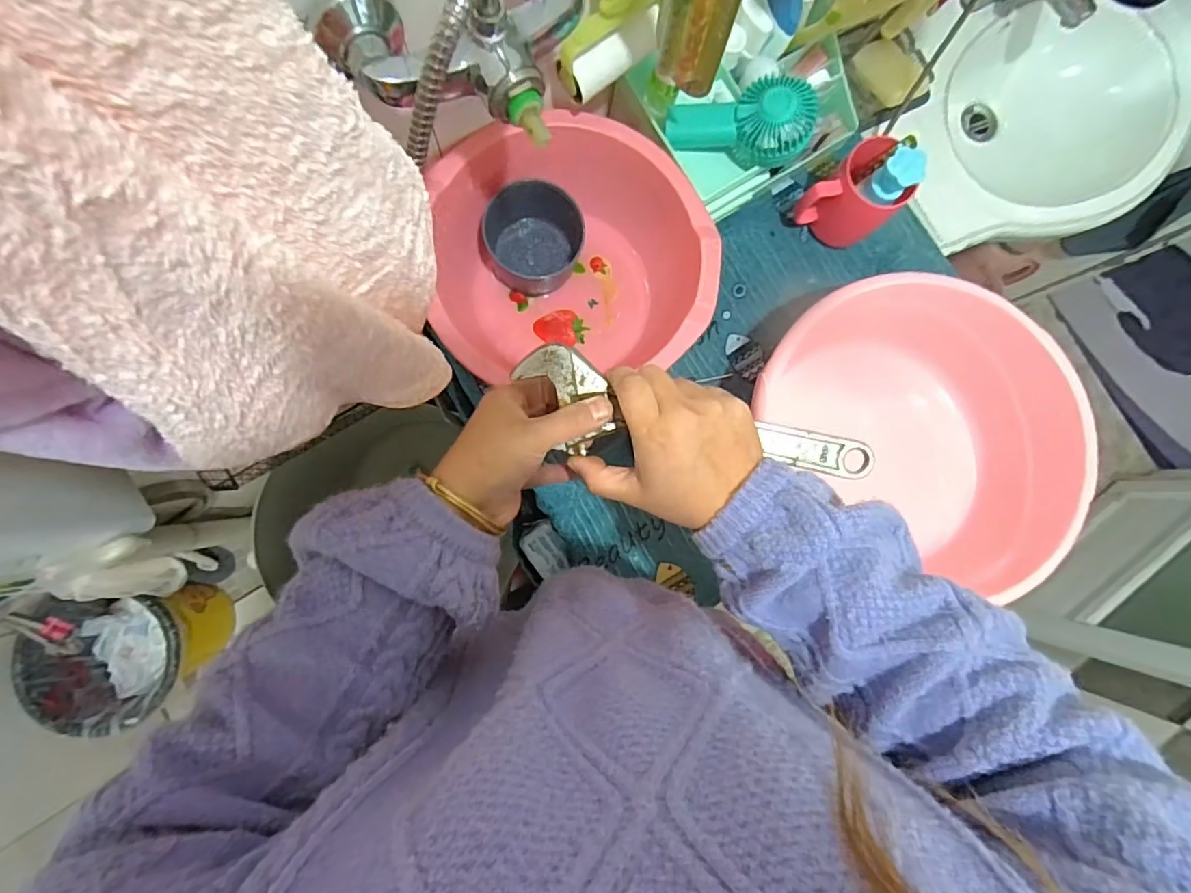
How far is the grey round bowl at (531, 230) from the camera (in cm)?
60.1
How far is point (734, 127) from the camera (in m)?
0.51
